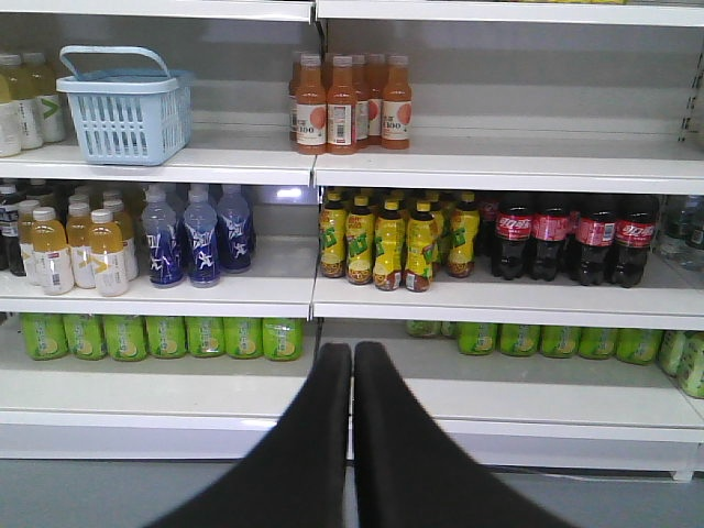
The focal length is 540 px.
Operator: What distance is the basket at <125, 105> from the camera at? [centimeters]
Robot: ~97.7 centimeters
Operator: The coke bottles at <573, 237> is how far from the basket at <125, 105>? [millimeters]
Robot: ~999 millimeters
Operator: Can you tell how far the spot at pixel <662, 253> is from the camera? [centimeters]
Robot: ~144.2 centimeters
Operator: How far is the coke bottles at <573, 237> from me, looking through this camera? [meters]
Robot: ~1.279 meters
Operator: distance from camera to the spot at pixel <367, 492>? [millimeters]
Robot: ~83 millimeters
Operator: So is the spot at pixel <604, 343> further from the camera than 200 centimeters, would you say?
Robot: no
